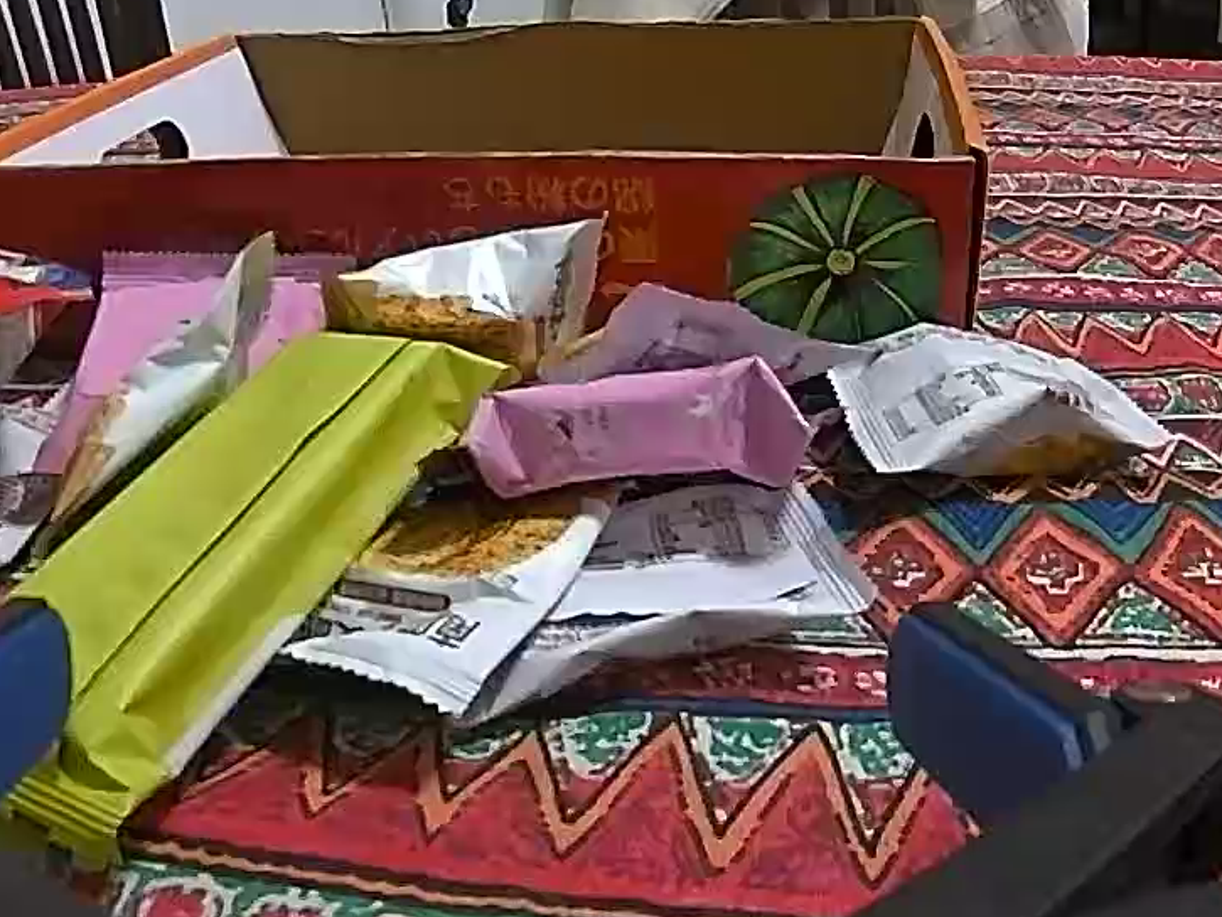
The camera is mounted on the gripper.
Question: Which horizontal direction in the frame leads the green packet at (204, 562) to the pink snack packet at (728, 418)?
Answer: right

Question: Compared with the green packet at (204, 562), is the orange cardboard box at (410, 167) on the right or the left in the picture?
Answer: right

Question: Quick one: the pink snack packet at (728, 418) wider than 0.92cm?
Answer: Yes.

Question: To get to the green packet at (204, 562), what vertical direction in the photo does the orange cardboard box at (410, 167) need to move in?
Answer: down

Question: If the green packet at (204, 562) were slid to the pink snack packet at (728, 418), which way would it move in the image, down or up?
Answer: up

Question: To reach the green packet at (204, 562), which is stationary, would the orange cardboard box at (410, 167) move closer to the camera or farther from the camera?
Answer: closer

